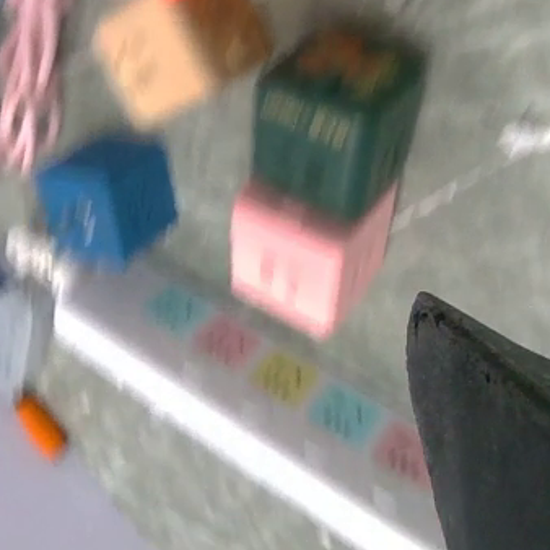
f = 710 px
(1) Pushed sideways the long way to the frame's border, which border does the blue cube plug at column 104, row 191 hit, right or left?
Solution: Right
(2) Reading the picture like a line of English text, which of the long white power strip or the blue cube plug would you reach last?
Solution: The long white power strip
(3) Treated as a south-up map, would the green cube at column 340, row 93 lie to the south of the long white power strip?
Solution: Yes
